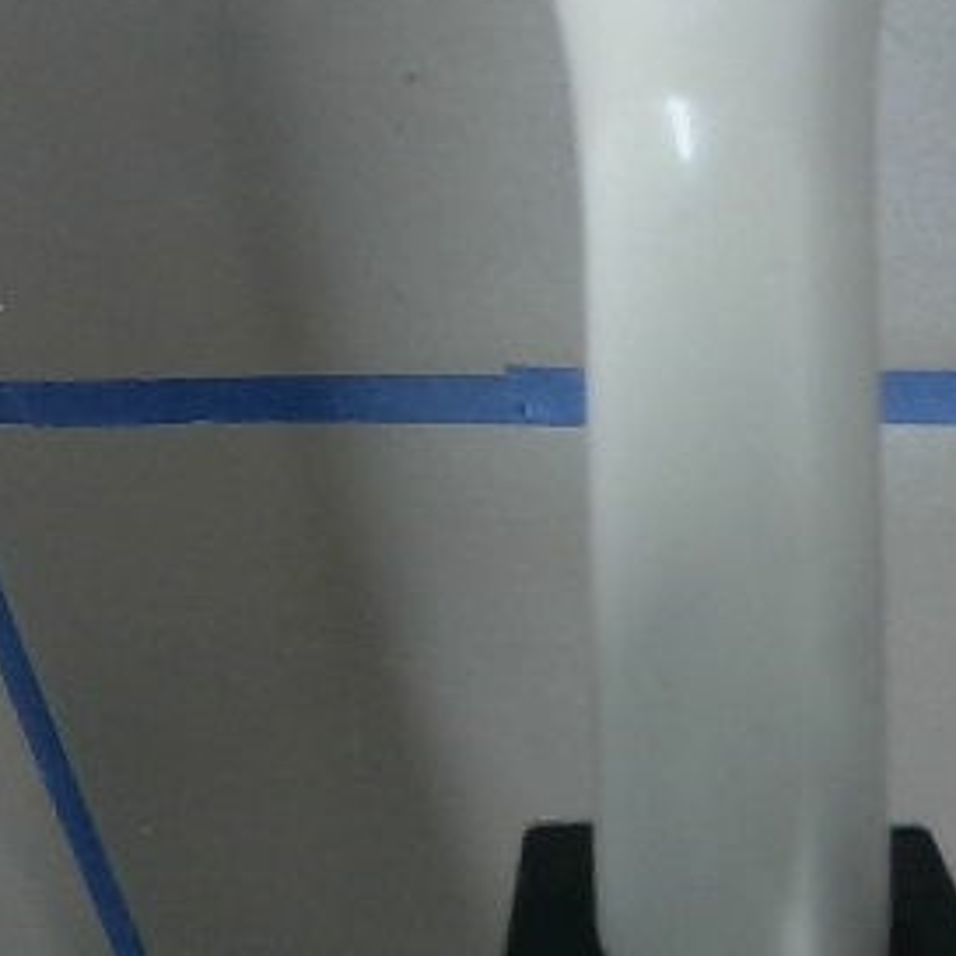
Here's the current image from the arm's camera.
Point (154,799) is 0.0 inches above the work surface.
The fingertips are 4.5 inches off the work surface.
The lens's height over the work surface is 8.9 inches.
